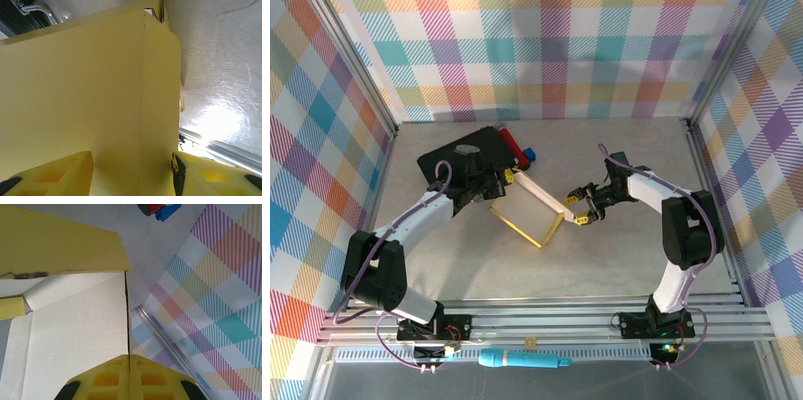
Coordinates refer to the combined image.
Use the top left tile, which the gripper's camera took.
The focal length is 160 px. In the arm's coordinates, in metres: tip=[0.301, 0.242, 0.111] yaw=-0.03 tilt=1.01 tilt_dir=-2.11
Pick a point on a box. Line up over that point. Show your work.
Box: pixel (82, 82)
Going straight down, the gripper lands at: (131, 158)
Offset right in the picture ≈ -0.052 m
Offset up in the picture ≈ 0.006 m
Picture right, in the arm's axes = (cos(yaw), sin(yaw)) = (cos(-0.03), sin(-0.03)) = (1.000, -0.030)
Picture up, in the arm's axes = (-sin(yaw), cos(yaw)) = (0.030, 1.000)
Move = offset right * picture right + offset up * picture up = -0.052 * (1.000, -0.030) + 0.006 * (0.030, 1.000) = (-0.052, 0.008) m
Goal = tip + move = (0.301, 0.242) + (-0.052, 0.008) = (0.249, 0.250) m
Length of the move = sqrt((-0.052)^2 + 0.008^2) = 0.053 m
Lined up before moving (within 0.02 m)? 0.053 >= 0.02, so no
